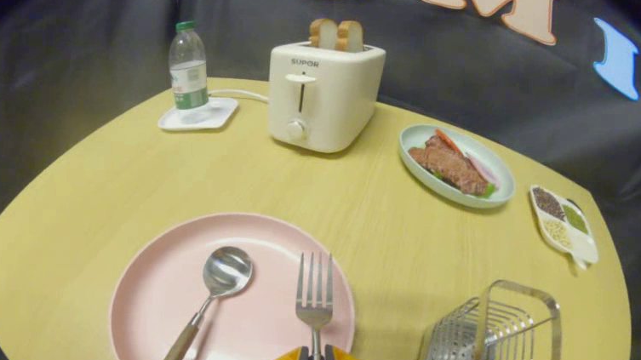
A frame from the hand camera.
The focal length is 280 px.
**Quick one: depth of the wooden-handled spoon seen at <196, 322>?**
The distance from the camera to the wooden-handled spoon seen at <196, 322> is 6.8 inches.

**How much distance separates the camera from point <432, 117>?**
Point <432, 117> appears at a camera distance of 25.7 inches.

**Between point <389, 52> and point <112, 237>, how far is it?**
The 3D distance between point <112, 237> and point <389, 52> comes to 26.8 inches.

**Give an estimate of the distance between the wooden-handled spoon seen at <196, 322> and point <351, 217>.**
distance from the wooden-handled spoon seen at <196, 322> to point <351, 217> is roughly 8.2 inches

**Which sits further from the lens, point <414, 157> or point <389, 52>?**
Of the pair point <389, 52> and point <414, 157>, the one farther out is point <389, 52>.

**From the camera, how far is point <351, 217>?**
From the lens, point <351, 217> is about 12.5 inches away.

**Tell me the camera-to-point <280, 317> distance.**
Along the camera's viewing axis, point <280, 317> is 8.1 inches out.

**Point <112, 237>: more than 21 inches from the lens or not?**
No

